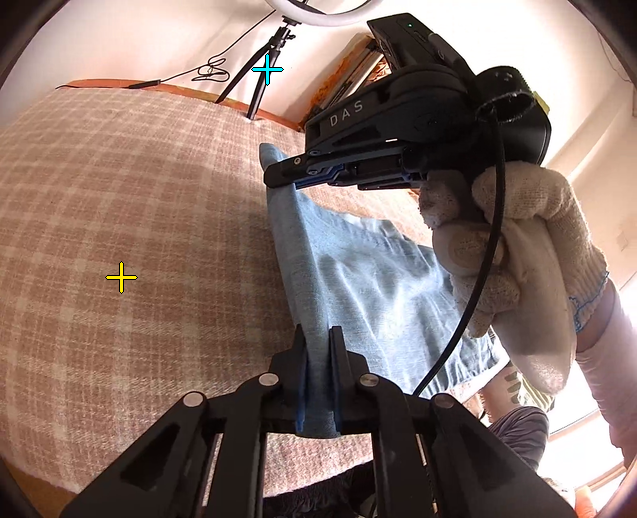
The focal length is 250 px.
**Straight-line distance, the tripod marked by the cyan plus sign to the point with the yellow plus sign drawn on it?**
0.431 m

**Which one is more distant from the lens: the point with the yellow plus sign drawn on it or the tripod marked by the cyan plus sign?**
the tripod marked by the cyan plus sign

